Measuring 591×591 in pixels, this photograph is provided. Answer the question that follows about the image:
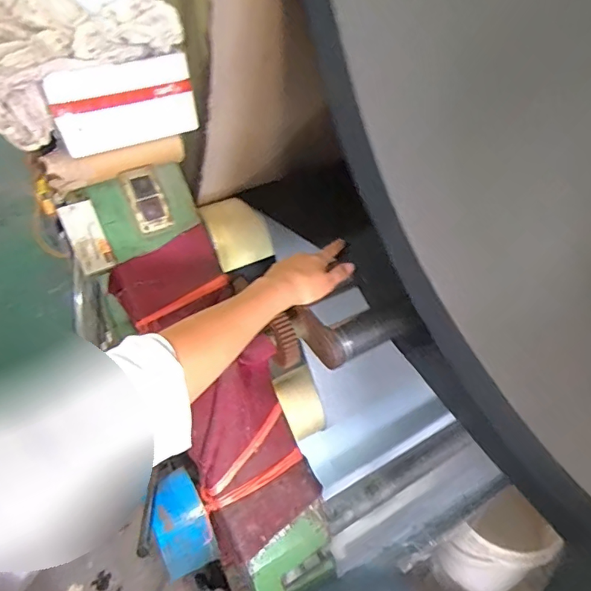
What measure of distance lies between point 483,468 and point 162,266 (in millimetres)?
916

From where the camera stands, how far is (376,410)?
1.031m

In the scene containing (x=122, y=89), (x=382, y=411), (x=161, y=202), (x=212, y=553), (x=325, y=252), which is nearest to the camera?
(x=122, y=89)

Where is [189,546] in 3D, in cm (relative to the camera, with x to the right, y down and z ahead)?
(-20.2, 47.7, 90.9)

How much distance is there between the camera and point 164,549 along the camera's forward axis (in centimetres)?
89.6

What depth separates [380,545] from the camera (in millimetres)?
1022

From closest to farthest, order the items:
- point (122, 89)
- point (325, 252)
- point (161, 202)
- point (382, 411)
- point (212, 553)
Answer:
point (122, 89), point (161, 202), point (325, 252), point (212, 553), point (382, 411)

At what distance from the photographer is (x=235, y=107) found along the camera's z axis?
2.258ft

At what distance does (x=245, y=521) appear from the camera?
0.580 metres

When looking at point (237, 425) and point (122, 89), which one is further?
point (237, 425)

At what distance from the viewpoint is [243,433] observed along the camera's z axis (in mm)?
581

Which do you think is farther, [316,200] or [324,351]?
[316,200]

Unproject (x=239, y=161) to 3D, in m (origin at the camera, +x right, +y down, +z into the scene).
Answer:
(-0.093, -0.224, 0.801)

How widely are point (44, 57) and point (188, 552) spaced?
849mm

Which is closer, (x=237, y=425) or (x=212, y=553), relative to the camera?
(x=237, y=425)

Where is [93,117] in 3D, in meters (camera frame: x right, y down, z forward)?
(-0.213, -0.188, 0.504)

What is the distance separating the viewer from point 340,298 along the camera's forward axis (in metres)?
0.663

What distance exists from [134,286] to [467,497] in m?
0.902

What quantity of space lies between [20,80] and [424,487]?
3.601ft

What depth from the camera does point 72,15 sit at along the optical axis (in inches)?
19.03

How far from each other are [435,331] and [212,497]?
1.138 feet

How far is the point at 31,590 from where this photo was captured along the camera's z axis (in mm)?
1375

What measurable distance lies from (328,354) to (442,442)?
1.813 feet
